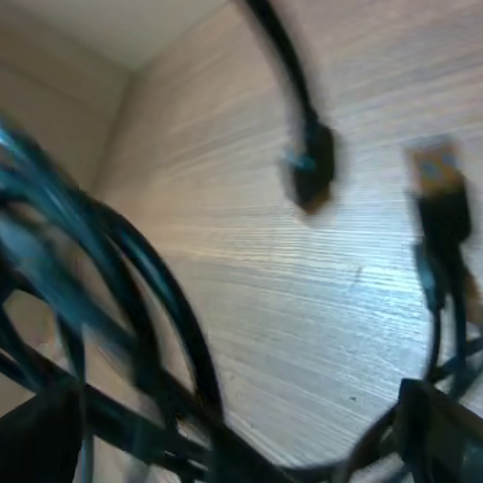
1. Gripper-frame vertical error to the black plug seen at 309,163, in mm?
Up 46 mm.
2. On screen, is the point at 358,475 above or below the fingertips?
Below.
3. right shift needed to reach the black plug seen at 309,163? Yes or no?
Yes.
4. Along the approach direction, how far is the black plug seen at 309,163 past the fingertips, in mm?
26 mm.
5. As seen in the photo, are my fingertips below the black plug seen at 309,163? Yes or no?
Yes.
